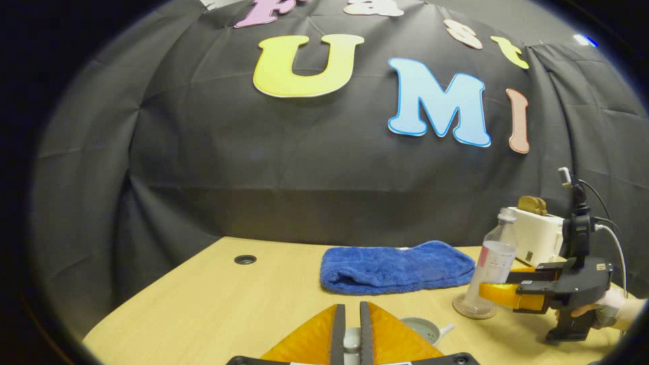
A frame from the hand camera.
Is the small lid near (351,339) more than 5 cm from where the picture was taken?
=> yep
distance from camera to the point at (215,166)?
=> about 59.8 cm
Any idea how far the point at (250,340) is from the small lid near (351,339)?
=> about 23.1 cm
